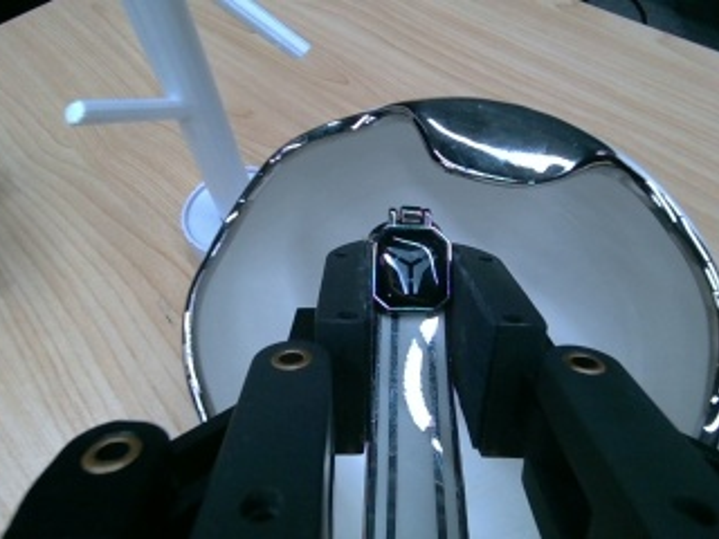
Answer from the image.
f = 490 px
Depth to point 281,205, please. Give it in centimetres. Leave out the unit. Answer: 14.9
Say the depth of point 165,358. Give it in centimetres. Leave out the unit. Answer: 21.9
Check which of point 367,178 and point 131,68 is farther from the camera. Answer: point 131,68
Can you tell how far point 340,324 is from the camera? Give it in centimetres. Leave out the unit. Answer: 7.6
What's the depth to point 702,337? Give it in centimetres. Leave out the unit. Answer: 10.5
